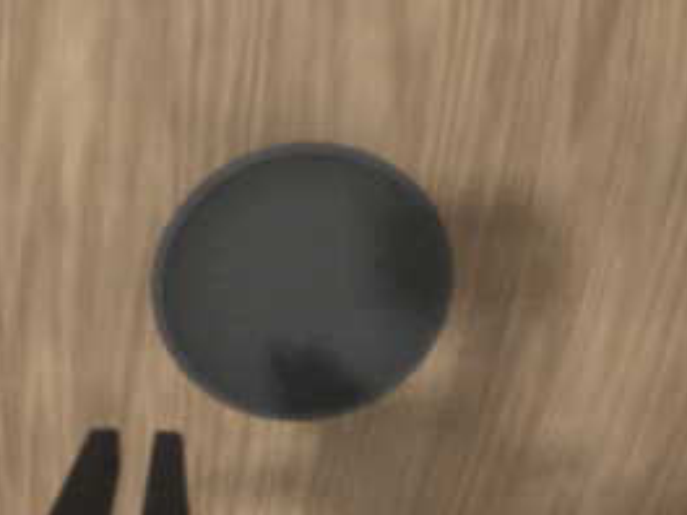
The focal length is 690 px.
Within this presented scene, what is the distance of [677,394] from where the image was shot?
26.4cm

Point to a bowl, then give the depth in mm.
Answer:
(303, 282), 215 mm

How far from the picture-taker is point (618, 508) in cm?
28.1

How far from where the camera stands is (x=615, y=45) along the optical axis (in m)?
0.21

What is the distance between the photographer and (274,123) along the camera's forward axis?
201mm

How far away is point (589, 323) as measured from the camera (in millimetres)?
243

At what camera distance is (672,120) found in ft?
0.73
